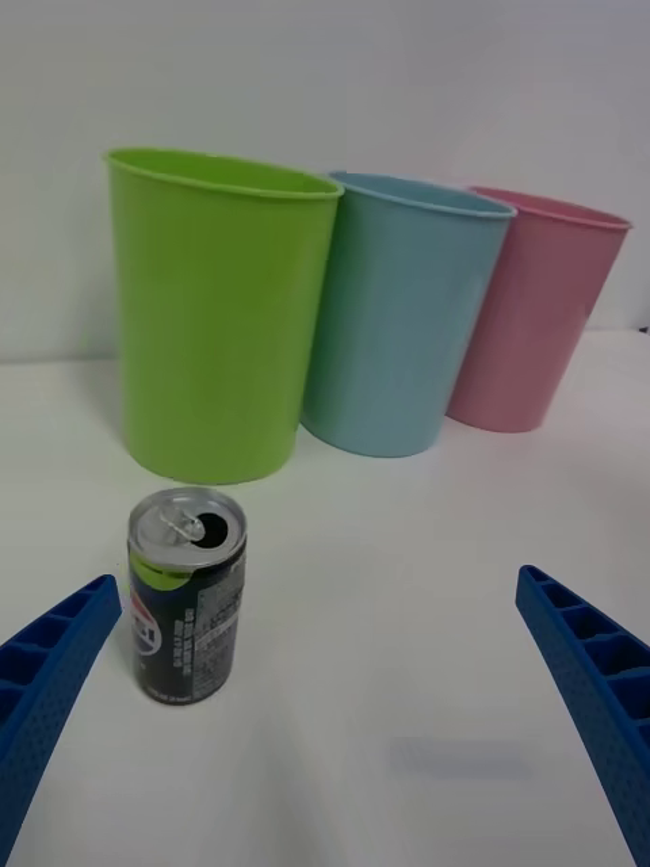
**Question:** Estimate the distance between the camera and the lime green bin seen at (218, 313). Roughly is fine. Reply in plain English.
**Answer:** I'd say 34 centimeters.

**Question:** Estimate the distance between the camera and the pink bin seen at (535, 319). Roughly is fine. Reply in plain English.
**Answer:** I'd say 51 centimeters.

**Question:** Estimate the distance between the camera and the small dark grey aluminum can. Roughly is fine. Reply in plain English.
**Answer:** I'd say 23 centimeters.

**Question:** Estimate the distance between the camera and the light blue bin seen at (398, 325). Roughly is fine. Reply in plain English.
**Answer:** I'd say 42 centimeters.

